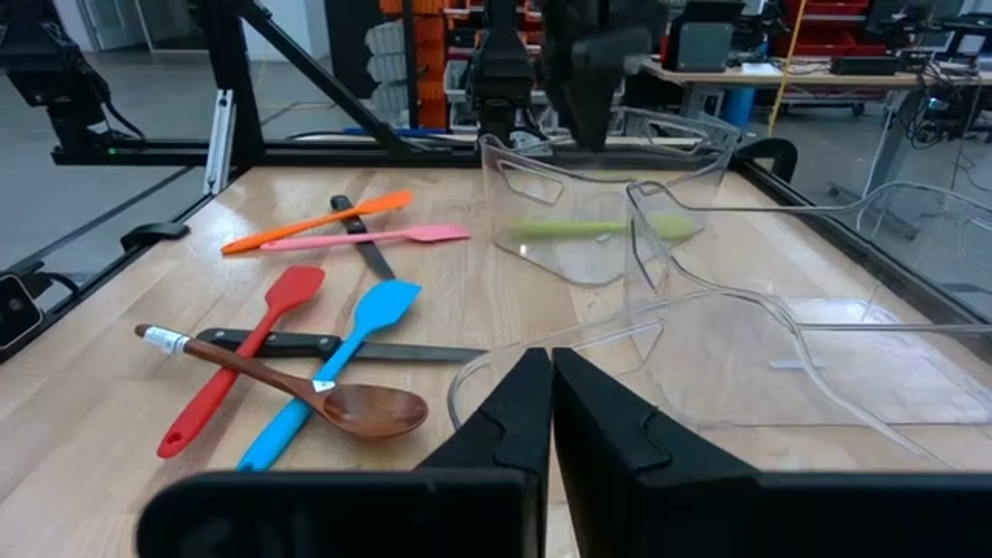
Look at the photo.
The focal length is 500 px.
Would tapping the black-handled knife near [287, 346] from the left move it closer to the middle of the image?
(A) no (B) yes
B
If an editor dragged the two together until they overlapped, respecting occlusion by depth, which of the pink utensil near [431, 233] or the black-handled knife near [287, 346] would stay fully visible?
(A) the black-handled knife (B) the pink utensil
A
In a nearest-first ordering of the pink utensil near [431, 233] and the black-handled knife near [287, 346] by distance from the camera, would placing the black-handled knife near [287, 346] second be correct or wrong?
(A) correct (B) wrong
B
